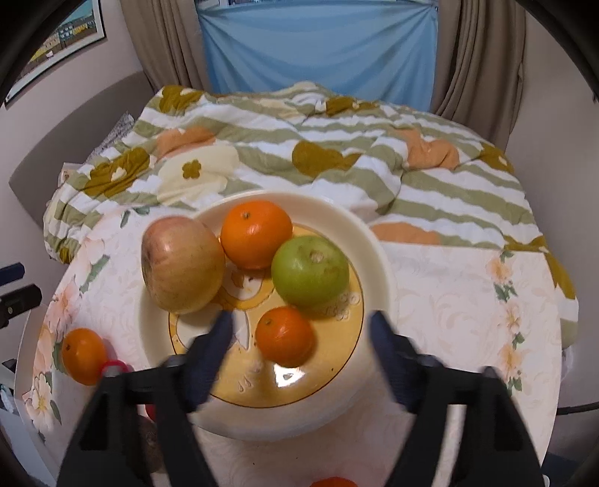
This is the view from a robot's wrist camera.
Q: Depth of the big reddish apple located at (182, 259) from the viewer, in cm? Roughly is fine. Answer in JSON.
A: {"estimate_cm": 13}
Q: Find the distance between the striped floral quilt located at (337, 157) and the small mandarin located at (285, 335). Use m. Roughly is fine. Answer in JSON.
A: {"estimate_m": 0.51}
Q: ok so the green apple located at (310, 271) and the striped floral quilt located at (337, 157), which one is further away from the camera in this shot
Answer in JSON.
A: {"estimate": "striped floral quilt"}
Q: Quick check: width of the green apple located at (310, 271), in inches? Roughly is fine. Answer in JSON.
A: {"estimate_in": 2}
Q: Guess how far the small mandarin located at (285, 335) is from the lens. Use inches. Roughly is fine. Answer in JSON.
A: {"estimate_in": 5}
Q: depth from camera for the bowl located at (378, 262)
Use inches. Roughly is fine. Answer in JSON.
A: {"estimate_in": 6}
